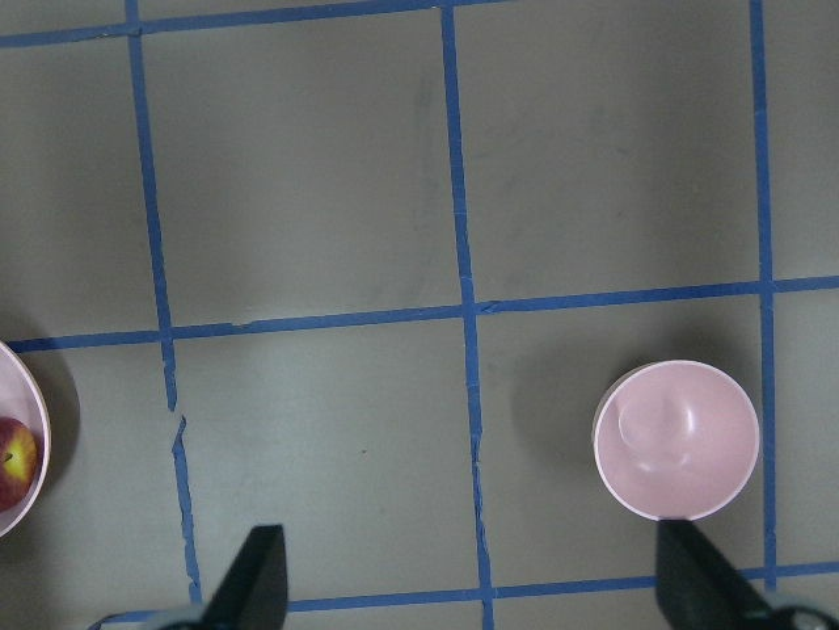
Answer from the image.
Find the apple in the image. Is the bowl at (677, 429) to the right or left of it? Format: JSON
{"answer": "right"}
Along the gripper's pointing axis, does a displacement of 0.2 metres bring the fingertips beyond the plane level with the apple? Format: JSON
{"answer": false}
